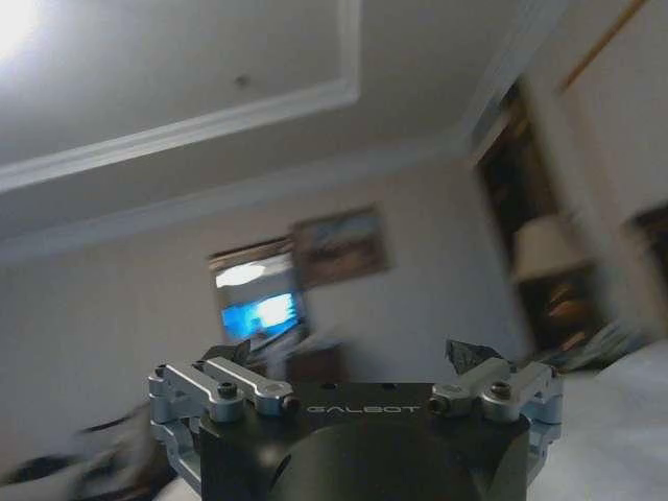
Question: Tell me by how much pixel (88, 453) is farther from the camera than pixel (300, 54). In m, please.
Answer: The gap is 1.02 m.

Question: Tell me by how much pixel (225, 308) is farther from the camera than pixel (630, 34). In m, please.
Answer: The gap is 1.99 m.

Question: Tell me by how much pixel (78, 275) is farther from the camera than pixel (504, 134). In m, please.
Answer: The gap is 0.89 m.

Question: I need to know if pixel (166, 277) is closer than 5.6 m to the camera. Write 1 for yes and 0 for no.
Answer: 1

